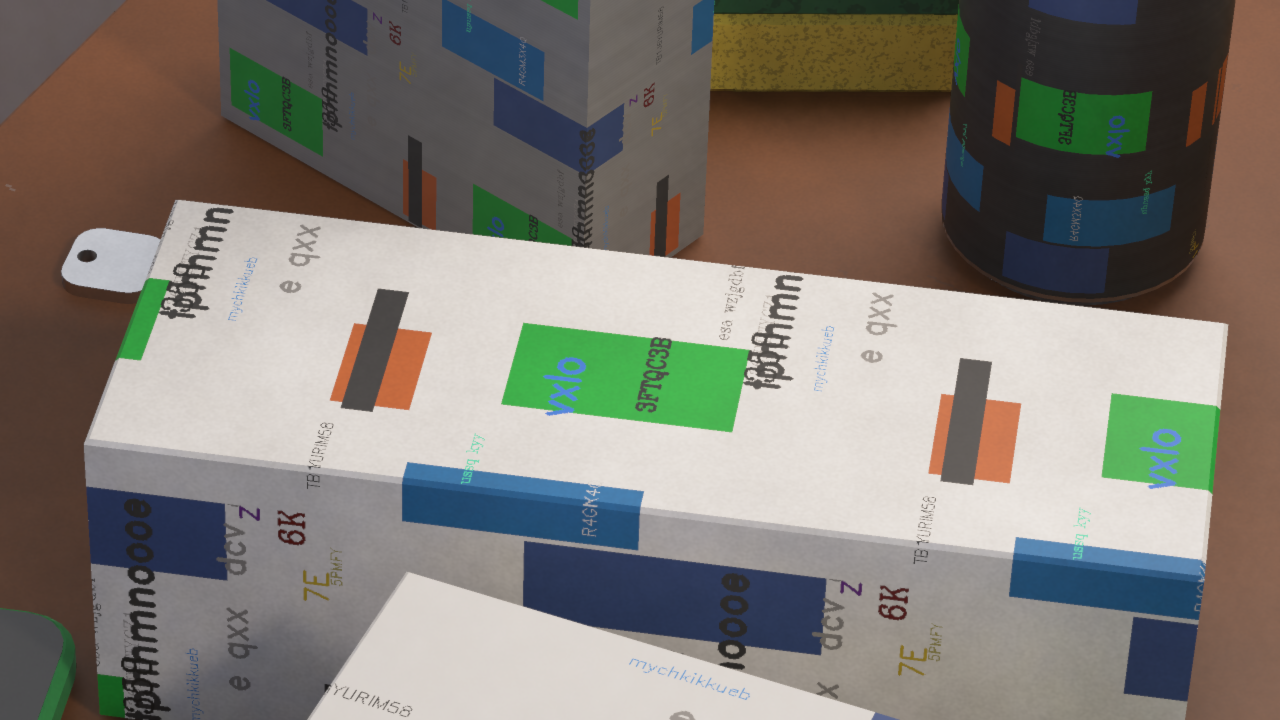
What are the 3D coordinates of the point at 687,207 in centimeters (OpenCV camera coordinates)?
(0.9, -3.0, 95.6)

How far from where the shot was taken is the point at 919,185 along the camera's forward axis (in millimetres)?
982

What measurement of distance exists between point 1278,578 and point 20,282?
0.25m

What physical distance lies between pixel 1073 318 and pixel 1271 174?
154 millimetres

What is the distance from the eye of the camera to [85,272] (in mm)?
947

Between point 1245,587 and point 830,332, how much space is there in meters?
0.10

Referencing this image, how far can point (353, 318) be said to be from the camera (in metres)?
0.84

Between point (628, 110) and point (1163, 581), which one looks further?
point (628, 110)

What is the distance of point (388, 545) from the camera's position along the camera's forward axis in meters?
0.82

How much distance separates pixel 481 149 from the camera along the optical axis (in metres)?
0.94

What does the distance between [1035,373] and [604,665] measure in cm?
10.4

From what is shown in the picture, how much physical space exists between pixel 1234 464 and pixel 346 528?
0.629 ft

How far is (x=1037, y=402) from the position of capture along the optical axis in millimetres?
829

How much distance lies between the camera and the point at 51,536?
89.2cm

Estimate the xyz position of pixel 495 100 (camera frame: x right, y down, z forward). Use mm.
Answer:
(-28, -50, 928)

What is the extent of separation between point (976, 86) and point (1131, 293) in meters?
0.05

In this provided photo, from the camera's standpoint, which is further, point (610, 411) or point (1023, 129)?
point (1023, 129)

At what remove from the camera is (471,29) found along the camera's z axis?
922 millimetres

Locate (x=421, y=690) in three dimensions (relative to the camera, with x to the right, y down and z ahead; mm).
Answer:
(-35, 53, 774)

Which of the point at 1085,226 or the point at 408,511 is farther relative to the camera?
the point at 1085,226

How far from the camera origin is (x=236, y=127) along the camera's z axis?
0.99m
